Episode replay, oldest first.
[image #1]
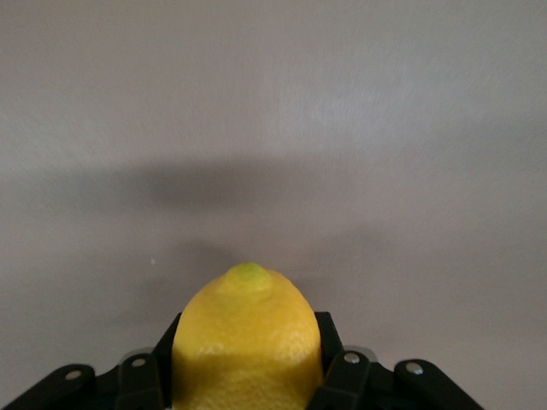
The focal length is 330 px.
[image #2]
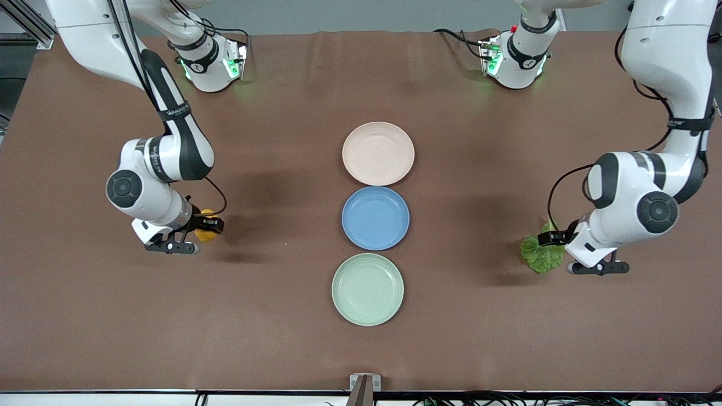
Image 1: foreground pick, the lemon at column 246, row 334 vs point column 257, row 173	the lemon at column 246, row 334
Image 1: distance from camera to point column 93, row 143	19.6 cm
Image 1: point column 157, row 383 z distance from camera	9.8 cm
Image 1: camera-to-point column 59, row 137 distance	19.6 cm
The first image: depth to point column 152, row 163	19.8 cm
